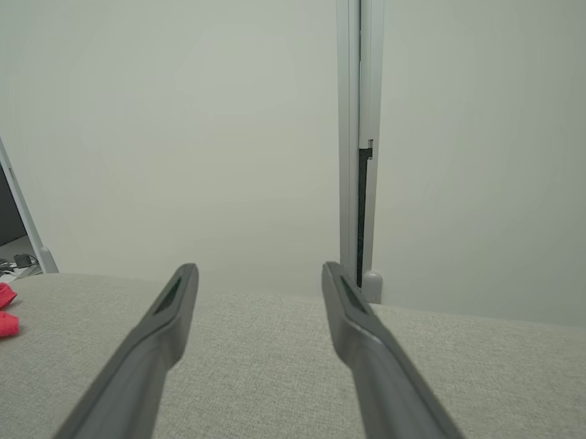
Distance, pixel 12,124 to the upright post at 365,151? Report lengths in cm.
Just about 95.6 centimetres.
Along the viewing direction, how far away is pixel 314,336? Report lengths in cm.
Estimated at 28.5 centimetres.
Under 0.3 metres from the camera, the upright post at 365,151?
No
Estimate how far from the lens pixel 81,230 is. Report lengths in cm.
Roughly 85.8 centimetres.
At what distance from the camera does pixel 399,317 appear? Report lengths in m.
The camera is 0.321 metres from pixel 399,317.
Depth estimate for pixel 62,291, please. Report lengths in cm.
Estimated at 40.0 centimetres.
